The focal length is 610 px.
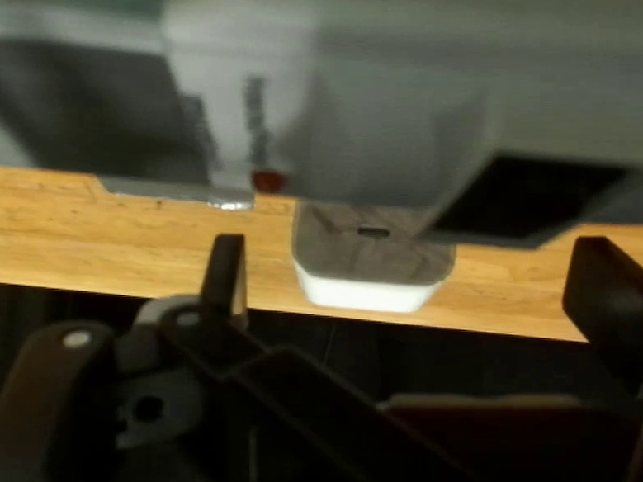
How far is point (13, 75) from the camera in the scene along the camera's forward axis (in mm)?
66

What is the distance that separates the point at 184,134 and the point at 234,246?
0.217 feet

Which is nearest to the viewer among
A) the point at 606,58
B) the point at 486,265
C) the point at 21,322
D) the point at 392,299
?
the point at 606,58

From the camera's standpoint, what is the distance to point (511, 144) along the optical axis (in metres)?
0.062

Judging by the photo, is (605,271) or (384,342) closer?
(605,271)

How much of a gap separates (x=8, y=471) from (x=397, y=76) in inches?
2.66

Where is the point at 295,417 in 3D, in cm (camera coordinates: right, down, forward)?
(-0.4, 2.4, 8.2)

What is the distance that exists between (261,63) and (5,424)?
2.46 inches

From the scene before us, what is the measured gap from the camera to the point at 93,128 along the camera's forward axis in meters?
0.077

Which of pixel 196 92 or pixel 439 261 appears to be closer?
pixel 196 92

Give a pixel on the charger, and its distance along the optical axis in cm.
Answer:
(372,262), 15.6 cm

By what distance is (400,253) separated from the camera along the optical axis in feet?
0.517

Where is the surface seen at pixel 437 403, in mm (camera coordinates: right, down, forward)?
(18, 25, 94)

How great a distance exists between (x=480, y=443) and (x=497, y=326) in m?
0.298

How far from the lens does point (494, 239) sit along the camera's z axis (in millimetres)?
89

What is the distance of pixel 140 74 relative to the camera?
0.065 metres

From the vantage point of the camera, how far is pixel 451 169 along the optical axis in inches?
3.02

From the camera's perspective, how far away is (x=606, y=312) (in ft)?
0.466
